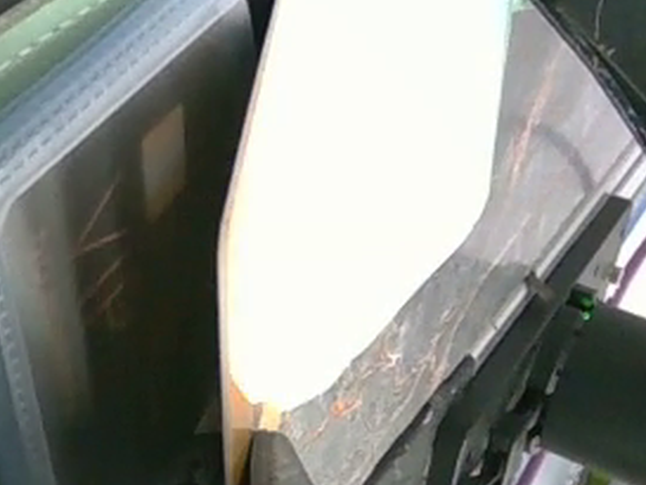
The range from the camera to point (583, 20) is 22.4 centimetres.
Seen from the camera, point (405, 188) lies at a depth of 19.9 centimetres.
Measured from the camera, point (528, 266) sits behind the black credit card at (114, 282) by 24.3 centimetres.
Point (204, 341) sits 14.5 centimetres from the camera.
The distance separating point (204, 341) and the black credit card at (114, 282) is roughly 3.0 centimetres.
